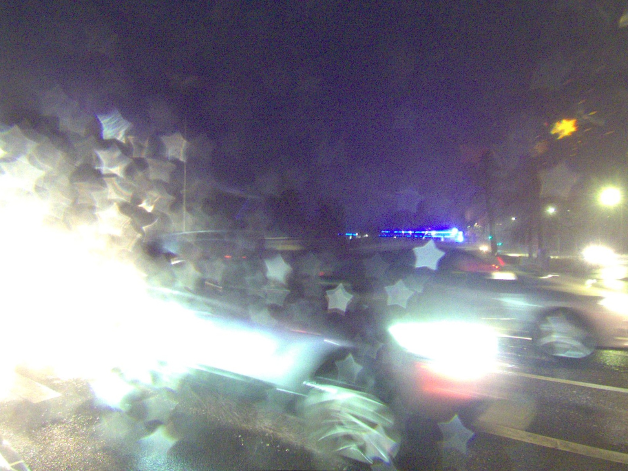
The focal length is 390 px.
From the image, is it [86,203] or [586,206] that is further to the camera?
[86,203]

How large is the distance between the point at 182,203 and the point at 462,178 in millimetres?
20471

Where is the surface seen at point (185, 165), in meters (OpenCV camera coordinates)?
(-6.55, -3.45, 19.49)

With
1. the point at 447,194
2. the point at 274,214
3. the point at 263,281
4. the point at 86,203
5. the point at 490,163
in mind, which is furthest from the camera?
the point at 86,203

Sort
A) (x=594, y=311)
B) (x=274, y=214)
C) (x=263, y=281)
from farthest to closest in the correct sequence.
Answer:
1. (x=274, y=214)
2. (x=594, y=311)
3. (x=263, y=281)

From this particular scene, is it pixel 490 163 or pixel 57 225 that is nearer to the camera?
pixel 490 163

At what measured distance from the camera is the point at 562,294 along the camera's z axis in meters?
4.91

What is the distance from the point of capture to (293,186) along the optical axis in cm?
4591

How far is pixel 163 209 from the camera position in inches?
2133

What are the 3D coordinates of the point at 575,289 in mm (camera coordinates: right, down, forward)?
(3169, 646, 4952)

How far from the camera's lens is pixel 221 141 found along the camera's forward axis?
7.12ft

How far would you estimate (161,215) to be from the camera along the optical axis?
187ft

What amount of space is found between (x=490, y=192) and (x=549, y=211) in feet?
22.7

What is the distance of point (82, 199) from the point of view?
60982 millimetres

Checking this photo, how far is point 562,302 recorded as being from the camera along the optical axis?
16.0 feet

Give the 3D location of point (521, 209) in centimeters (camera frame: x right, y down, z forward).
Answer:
(1506, -187, 2949)

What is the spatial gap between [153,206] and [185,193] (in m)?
37.9

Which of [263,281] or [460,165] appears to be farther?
[460,165]

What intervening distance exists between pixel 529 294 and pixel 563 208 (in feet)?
115

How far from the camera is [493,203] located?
3105 cm

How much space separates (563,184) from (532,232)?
5.13 metres

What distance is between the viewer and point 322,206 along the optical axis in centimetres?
4203

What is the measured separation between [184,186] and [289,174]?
25748mm
